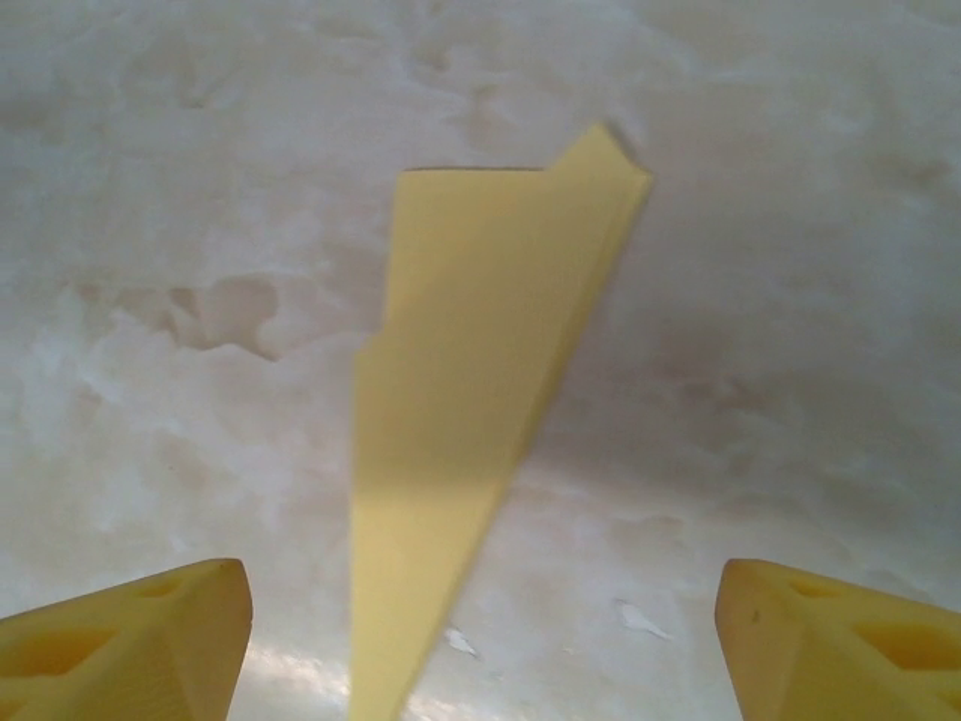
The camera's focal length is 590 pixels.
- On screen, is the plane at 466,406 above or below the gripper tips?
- above
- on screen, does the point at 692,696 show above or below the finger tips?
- below
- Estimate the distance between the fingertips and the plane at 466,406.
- 3.6 in
